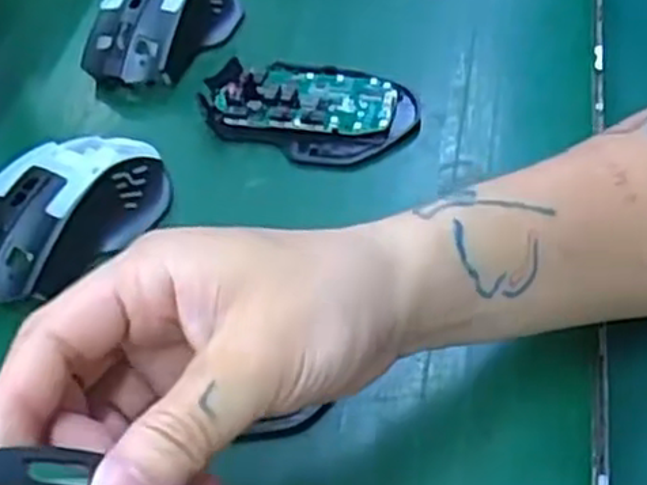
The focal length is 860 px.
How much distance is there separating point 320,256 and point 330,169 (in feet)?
0.671

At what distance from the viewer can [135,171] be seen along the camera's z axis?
439 mm

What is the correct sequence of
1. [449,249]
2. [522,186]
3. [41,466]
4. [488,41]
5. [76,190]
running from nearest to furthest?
[41,466], [449,249], [522,186], [76,190], [488,41]

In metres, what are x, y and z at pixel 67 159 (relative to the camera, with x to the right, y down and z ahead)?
(-0.125, -0.040, 0.435)

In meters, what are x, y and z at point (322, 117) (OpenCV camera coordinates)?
(0.000, -0.066, 0.465)

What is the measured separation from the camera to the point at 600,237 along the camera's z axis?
0.996 ft

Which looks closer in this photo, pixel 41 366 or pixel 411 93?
pixel 41 366

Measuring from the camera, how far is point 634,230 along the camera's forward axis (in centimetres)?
30.9

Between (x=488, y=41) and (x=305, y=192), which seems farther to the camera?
(x=488, y=41)

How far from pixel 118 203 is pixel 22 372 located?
0.658ft

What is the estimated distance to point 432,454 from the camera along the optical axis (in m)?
0.359

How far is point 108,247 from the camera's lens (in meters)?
0.427

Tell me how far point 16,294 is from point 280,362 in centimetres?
21.1

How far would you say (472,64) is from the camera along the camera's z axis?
501 mm

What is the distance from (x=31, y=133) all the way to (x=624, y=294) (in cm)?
38.0

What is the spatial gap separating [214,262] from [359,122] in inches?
8.85

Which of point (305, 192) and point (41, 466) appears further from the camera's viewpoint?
point (305, 192)

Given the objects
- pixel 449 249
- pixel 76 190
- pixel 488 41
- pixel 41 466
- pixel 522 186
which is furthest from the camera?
pixel 488 41

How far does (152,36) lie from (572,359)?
298 millimetres

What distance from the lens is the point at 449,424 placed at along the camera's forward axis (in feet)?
1.217

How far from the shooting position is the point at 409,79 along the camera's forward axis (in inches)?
19.34

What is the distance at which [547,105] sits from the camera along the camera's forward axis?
497 millimetres

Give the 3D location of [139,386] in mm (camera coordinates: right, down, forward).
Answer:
(-60, 47, 283)
